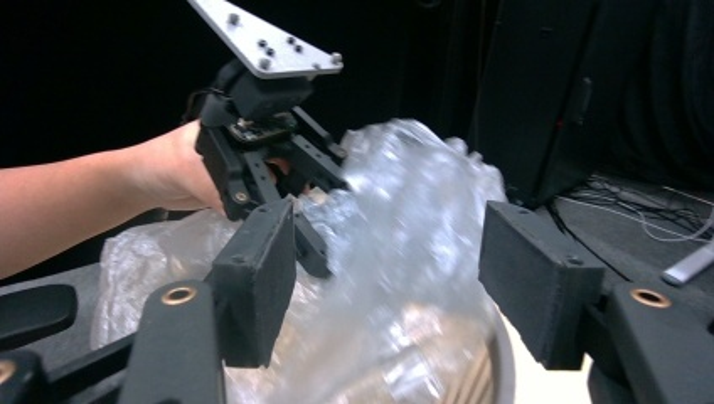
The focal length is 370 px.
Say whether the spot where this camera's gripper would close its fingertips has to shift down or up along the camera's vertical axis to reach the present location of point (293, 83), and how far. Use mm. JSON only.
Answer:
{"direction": "up", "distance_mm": 80}

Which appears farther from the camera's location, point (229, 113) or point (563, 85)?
point (563, 85)

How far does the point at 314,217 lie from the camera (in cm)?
22.8

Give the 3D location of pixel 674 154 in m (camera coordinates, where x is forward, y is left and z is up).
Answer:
(1.859, -1.628, 0.243)

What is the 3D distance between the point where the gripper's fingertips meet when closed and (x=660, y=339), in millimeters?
69

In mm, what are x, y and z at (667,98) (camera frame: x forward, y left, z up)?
(1794, -1538, 509)

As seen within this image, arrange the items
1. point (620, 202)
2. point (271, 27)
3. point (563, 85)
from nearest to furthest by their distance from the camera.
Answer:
1. point (271, 27)
2. point (563, 85)
3. point (620, 202)

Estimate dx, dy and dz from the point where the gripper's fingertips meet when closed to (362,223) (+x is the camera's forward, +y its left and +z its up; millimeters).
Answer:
(111, 5, -7)

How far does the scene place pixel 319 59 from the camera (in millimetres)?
221

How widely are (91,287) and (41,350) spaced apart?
0.272 meters

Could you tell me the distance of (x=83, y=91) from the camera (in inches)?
47.31

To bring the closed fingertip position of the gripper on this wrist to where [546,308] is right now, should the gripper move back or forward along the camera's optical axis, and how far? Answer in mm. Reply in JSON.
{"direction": "back", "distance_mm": 34}

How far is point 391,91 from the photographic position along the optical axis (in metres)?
1.859

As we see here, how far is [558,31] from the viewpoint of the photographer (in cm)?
145.8

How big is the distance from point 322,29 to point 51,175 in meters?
1.409

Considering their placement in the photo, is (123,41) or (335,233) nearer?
(335,233)

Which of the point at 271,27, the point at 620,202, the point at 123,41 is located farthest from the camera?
the point at 620,202

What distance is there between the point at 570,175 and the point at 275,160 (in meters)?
2.083

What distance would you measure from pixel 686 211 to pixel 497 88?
1223mm

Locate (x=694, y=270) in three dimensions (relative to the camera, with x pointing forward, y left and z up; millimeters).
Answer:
(1543, -1435, -292)

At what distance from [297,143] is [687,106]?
225.2 centimetres

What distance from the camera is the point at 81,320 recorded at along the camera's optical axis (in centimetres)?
129.7

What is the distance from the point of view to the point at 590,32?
1.392 meters

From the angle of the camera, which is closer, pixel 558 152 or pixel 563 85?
pixel 563 85

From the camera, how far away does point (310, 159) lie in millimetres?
253

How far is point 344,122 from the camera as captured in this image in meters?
1.794

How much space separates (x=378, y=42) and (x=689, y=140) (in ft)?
5.354
